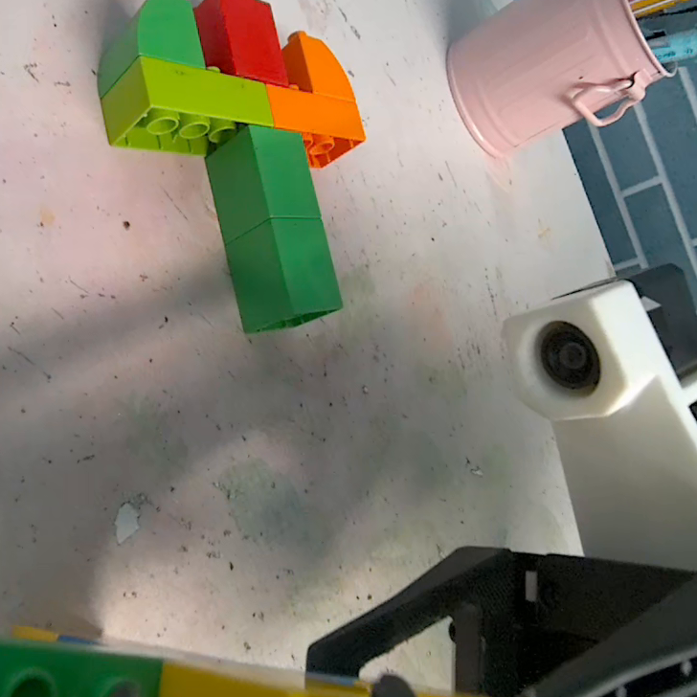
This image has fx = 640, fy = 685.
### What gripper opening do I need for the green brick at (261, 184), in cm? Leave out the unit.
4.4

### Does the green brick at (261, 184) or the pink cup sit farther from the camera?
pink cup

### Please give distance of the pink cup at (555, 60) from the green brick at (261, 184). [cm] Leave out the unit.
26.7

